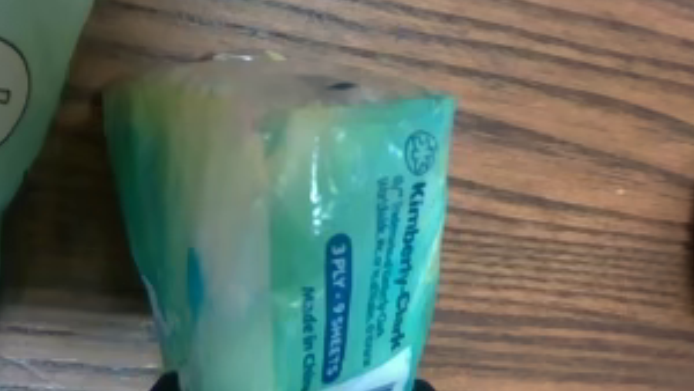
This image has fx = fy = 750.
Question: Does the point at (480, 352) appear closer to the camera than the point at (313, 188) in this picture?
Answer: No

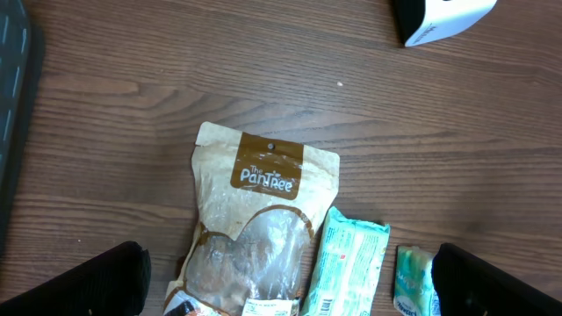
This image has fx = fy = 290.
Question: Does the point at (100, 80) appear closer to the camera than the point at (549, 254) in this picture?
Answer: Yes

